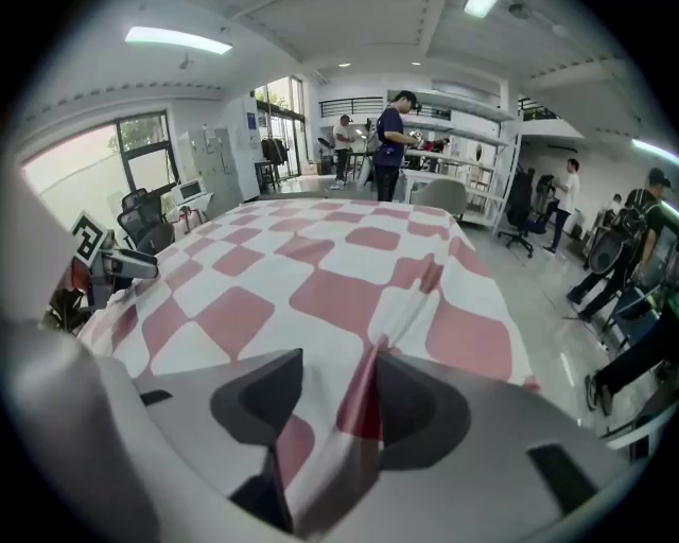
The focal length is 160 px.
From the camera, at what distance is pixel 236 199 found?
277.9cm

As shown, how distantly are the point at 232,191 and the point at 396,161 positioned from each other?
3.047 metres

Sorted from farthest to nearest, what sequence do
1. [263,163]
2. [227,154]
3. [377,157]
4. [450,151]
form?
[450,151]
[263,163]
[227,154]
[377,157]

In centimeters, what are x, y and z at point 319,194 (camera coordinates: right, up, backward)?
(-44.4, 160.4, -309.9)

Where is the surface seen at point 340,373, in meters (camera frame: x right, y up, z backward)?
(-0.001, -0.075, -0.105)

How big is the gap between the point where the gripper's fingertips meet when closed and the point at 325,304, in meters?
0.054

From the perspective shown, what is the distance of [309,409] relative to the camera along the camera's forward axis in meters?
0.083

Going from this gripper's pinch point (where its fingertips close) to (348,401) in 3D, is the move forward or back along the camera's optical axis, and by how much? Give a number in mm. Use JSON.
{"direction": "back", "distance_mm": 20}

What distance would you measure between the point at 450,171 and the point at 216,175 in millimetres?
6553

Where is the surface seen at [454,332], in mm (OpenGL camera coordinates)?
(93, -50, -110)

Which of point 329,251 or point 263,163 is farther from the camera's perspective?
point 263,163

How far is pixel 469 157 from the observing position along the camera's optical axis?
12.280ft

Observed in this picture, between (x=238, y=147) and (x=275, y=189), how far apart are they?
1.527 metres

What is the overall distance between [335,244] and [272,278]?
110 mm

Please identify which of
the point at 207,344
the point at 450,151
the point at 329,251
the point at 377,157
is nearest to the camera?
the point at 207,344

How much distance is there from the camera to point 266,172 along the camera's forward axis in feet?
12.362

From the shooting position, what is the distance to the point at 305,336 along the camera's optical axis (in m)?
0.128

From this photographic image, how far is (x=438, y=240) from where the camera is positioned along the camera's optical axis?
0.193 m

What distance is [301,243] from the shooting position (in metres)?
0.256

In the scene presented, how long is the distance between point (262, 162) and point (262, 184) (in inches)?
22.22

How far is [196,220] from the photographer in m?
2.018

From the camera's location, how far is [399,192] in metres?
1.681

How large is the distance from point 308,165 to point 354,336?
287.80 inches

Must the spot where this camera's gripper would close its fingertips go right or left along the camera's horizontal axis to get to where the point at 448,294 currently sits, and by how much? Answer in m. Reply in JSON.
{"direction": "right", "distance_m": 0.107}

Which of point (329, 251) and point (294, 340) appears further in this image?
point (329, 251)

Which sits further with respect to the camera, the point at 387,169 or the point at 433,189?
the point at 387,169

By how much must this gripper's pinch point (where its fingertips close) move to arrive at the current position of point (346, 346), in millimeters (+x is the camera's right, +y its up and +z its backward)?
(11, -7, -15)
